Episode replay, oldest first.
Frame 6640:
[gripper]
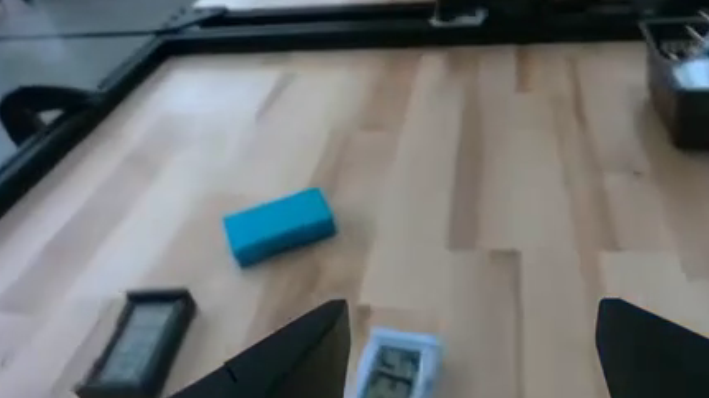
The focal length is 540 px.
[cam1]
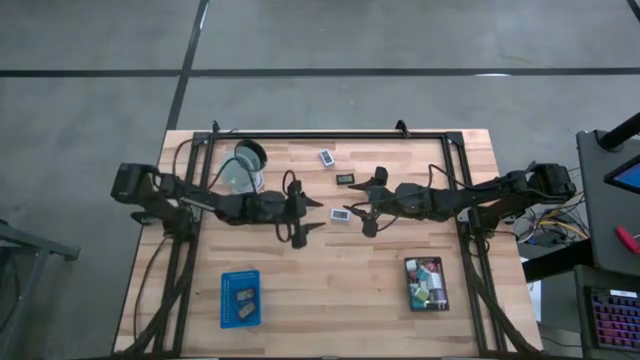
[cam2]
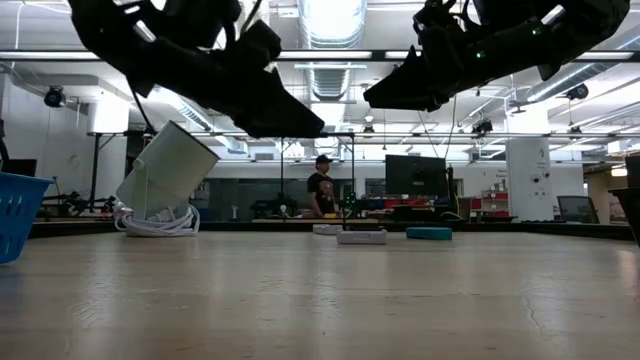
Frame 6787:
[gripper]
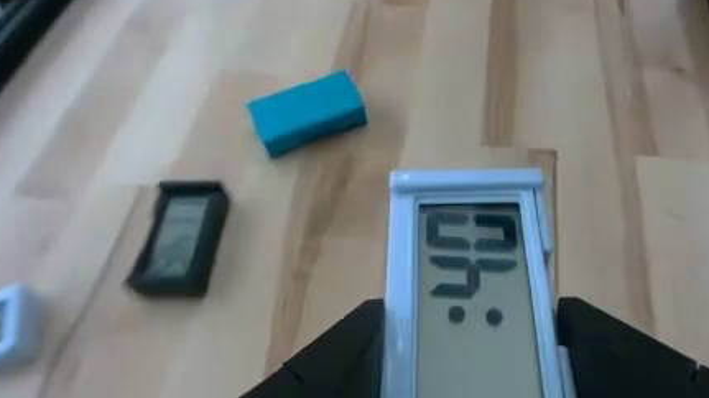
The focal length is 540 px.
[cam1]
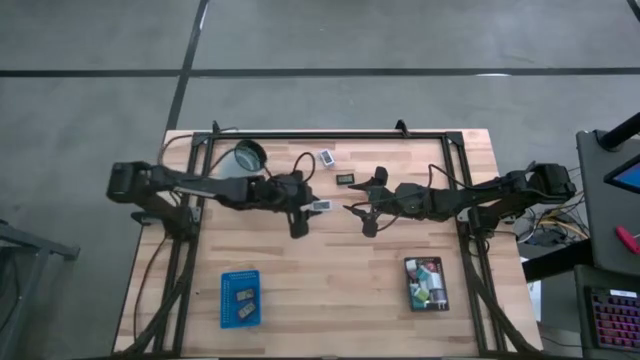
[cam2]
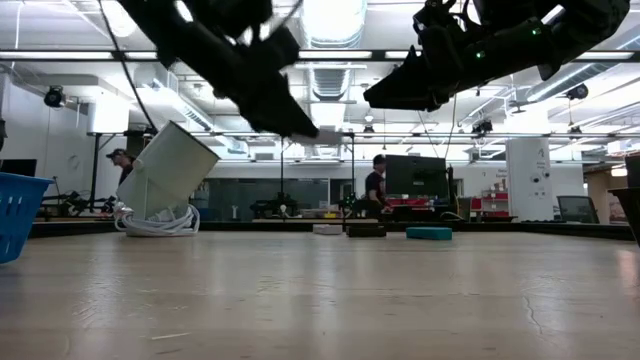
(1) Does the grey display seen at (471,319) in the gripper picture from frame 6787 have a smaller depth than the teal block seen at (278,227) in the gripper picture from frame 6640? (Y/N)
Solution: Y
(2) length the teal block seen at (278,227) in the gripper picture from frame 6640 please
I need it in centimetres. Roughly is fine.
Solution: 6
